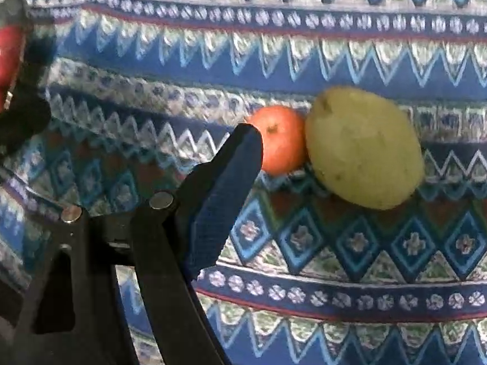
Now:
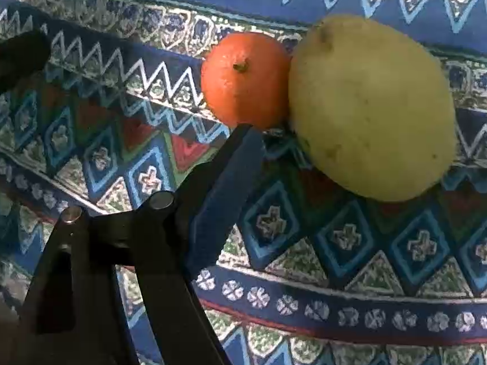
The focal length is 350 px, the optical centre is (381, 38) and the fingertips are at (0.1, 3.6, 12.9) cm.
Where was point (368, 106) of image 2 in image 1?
[359, 146]
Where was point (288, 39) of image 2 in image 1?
[300, 107]
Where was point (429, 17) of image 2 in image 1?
[400, 78]
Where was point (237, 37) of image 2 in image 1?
[265, 110]
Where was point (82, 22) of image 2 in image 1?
[133, 104]
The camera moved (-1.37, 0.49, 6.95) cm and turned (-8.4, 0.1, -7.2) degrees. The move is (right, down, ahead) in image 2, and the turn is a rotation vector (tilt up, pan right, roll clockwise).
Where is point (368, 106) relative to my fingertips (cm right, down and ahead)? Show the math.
In image 1: (359, 146)
Lens distortion: too large to triangulate
Estimated depth ~ 11.7 cm
Right of the camera = (x - centre x) * depth / focal length = (368 - 381) * 11.7 / 350 = -0.4 cm
Down from the camera = (y - centre y) * depth / focal length = (106 - 38) * 11.7 / 350 = 2.3 cm
Offset = (right, down, depth) - fingertips = (-0.4, 2.3, 11.7) - (0.1, 3.6, 12.9) = (-0.5, -1.3, -1.2) cm
Is that point where the fingertips would close? maybe
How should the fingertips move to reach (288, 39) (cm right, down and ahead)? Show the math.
In image 1: (300, 107)
Lens distortion: small
Corrected for the turn = (300, 107) rotated by (8.4, -0.1, 7.2) degrees = (296, 44)
Parallax in x = 296 - 288 = 8 px, too small to triangulate
Estimated depth ~ 18.2 cm
Right of the camera ~ -5.0 cm
Down from the camera ~ 0.0 cm
Offset = (right, down, depth) - fingertips = (-5.0, 0.0, 18.2) - (0.1, 3.6, 12.9) = (-5.1, -3.6, 5.3) cm
Is that point where the fingertips would close? no
